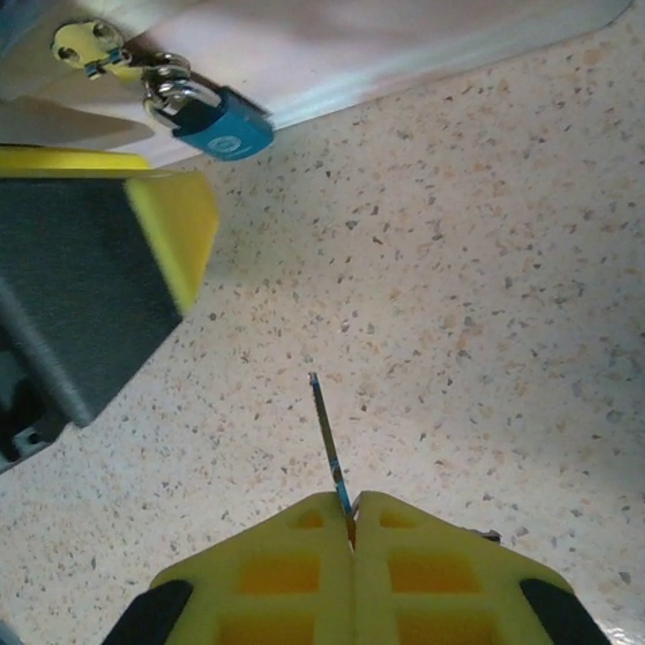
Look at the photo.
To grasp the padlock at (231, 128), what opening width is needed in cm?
Approx. 2.0 cm
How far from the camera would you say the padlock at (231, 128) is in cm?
Approx. 16.6 cm
